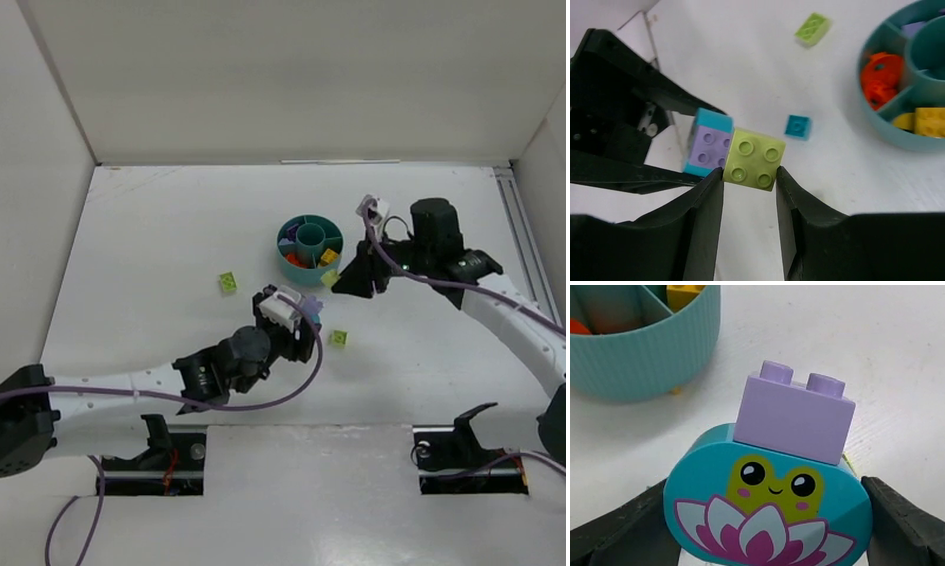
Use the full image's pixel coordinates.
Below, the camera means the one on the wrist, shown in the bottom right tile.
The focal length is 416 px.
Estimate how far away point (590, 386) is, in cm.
29.4
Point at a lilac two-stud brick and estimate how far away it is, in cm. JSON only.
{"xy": [797, 408], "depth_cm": 11.5}
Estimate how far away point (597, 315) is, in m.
0.29
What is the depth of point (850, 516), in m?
0.12
